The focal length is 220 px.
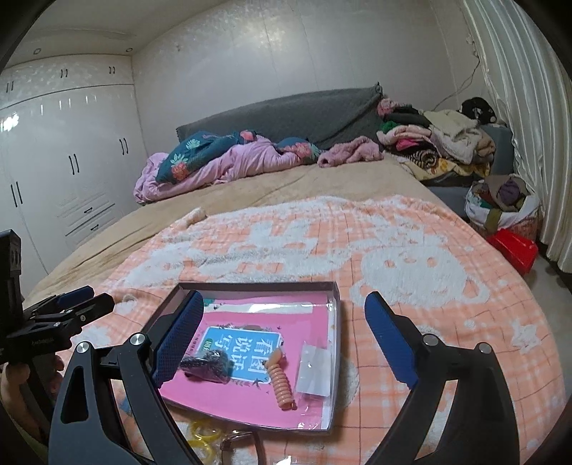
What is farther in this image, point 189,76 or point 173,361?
point 189,76

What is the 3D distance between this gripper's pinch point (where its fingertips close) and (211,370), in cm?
19.3

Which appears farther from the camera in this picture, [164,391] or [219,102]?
[219,102]

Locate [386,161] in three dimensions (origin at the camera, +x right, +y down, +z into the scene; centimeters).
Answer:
(63.7, -45.6, 120.8)

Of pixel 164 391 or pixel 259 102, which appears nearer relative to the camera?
pixel 164 391

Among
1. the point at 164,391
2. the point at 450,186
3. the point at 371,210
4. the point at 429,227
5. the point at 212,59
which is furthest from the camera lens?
the point at 212,59

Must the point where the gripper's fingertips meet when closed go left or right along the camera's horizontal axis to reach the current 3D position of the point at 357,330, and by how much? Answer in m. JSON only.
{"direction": "right", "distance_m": 0.101}

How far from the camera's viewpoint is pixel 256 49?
1659 mm

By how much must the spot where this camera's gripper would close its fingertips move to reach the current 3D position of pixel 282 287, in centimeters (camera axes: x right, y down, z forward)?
(-0.4, 5.0, 22.4)

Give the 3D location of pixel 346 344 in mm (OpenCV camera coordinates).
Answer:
(82, 145, 258)

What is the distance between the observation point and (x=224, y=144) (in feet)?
4.98

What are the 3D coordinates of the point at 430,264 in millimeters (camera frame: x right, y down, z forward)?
(281, 56, 353)

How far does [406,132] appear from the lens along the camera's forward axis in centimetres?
122.3

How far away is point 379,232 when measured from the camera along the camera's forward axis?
502mm

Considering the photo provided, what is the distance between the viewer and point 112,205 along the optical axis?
1.95 m

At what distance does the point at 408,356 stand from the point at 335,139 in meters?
1.98

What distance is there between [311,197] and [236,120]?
158.7cm

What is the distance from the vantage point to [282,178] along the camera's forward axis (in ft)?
4.04

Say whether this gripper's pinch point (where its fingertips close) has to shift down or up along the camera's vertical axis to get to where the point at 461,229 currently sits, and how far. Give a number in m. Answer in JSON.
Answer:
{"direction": "up", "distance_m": 0.051}

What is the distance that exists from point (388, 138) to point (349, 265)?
139.2 cm

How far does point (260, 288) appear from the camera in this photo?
1.190 ft

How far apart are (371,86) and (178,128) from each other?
6.942 ft

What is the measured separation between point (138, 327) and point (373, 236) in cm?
55.1

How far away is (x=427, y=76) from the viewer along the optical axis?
1.36 meters

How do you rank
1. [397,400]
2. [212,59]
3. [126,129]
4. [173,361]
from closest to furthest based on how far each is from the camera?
[173,361], [397,400], [212,59], [126,129]

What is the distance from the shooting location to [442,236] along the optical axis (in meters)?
0.42

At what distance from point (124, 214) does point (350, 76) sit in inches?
114.36
